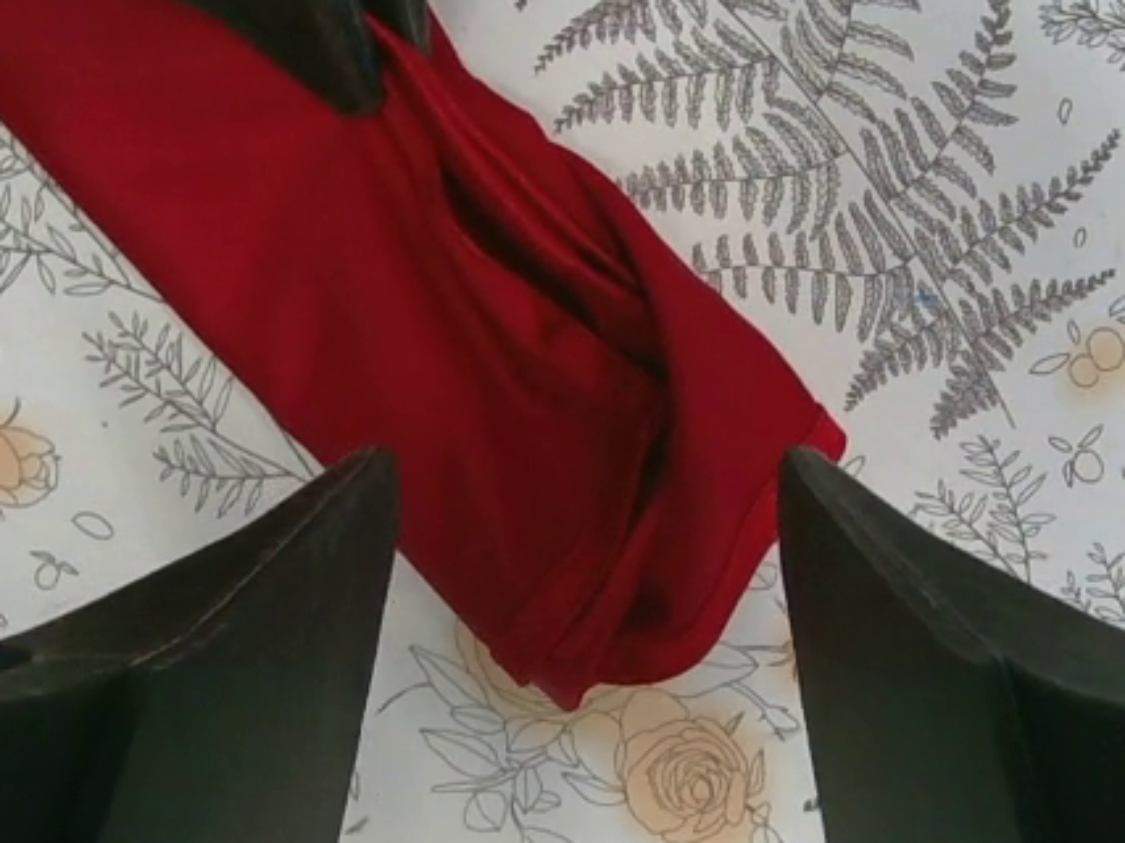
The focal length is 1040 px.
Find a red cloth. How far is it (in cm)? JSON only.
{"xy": [420, 277], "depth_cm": 19.8}
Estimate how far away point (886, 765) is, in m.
0.093
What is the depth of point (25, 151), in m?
0.204
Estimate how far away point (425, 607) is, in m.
0.210
